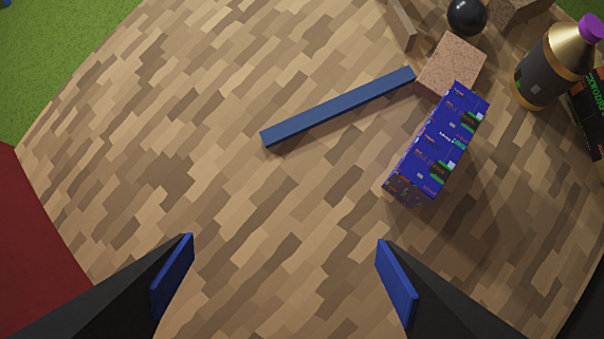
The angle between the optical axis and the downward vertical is 12 deg.
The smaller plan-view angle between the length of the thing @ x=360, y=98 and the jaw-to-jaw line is 26 deg.
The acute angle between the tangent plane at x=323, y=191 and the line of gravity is 90 deg.
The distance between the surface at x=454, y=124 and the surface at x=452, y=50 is 6 inches.
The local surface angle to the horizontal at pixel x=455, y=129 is 0 deg.
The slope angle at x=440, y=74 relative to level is 0 deg.
